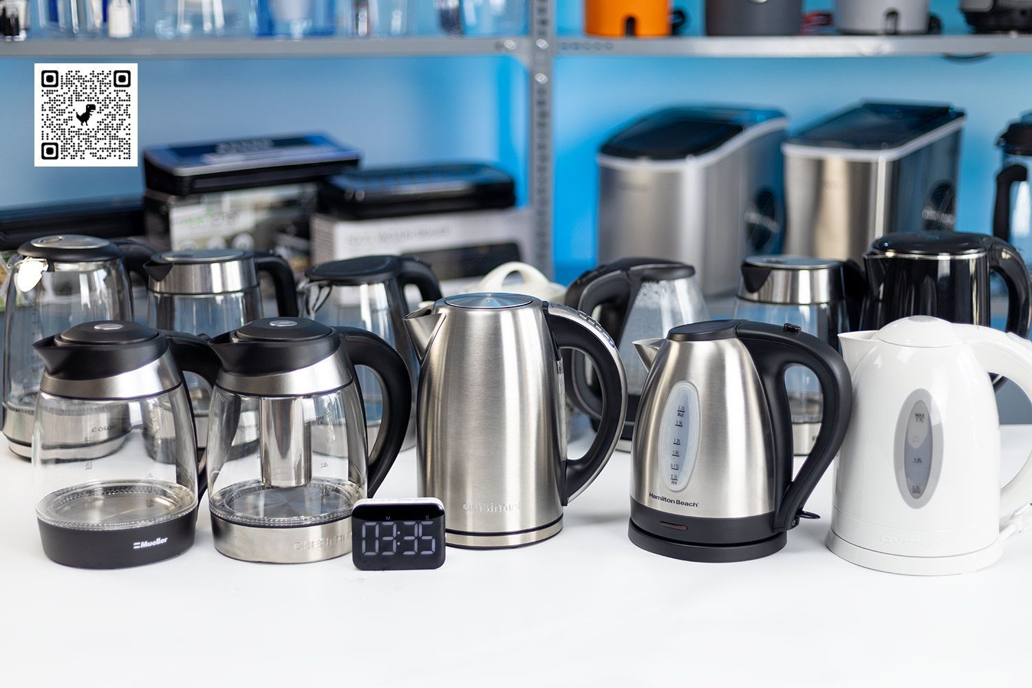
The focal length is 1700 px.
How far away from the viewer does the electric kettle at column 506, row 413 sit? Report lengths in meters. ~1.65 m
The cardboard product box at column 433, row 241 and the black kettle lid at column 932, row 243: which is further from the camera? the cardboard product box
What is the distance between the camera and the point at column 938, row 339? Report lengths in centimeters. ~162 cm
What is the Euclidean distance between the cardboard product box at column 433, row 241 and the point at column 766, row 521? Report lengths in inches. ~45 in
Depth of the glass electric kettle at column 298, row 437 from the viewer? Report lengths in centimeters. ~167 cm
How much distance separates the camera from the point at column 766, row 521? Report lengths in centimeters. ~166 cm
